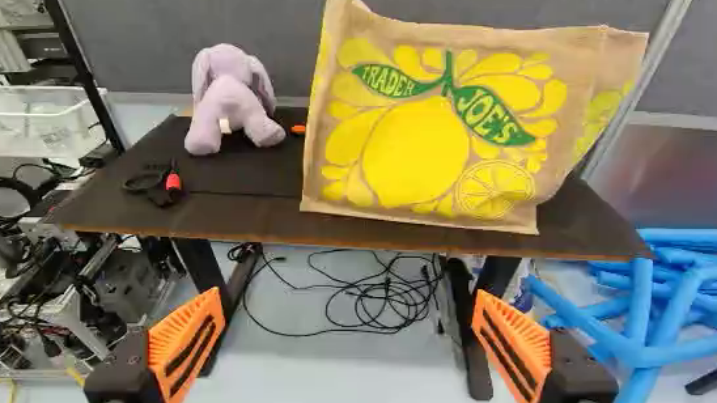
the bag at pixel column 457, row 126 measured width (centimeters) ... 31
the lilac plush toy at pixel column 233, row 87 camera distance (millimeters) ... 772
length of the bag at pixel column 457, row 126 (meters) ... 0.45
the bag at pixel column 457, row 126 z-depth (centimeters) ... 51
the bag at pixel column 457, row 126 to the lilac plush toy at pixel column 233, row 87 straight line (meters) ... 0.57
